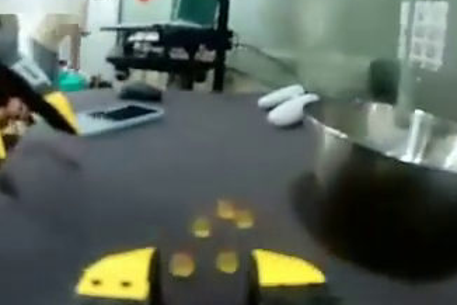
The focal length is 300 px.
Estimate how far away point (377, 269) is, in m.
0.16
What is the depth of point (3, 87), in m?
0.27
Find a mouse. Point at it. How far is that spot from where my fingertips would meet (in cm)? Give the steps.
Where the fingertips would meet: pixel (228, 237), depth ≈ 12.8 cm
Mouse: pixel (139, 92), depth ≈ 60.7 cm
Forward = object depth - fingertip depth = 60.7 - 12.8 = 47.9 cm
Right of the fingertips ≈ -14.6 cm
Down from the fingertips ≈ -10.7 cm
Distance = √(forward² + right² + down²) = √(47.9² + (-14.6)² + (-10.7)²) = 51.2 cm
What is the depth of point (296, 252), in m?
0.19
